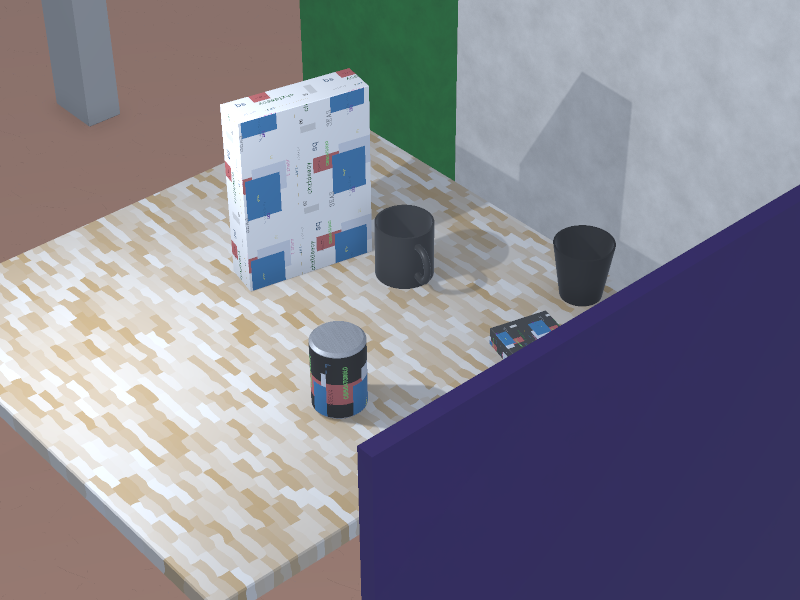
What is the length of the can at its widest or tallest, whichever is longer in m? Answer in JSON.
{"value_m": 0.13}
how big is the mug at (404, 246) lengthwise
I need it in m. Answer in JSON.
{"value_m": 0.12}
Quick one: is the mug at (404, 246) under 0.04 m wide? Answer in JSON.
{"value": false}
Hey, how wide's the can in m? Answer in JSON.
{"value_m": 0.07}
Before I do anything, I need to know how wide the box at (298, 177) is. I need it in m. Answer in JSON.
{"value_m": 0.21}
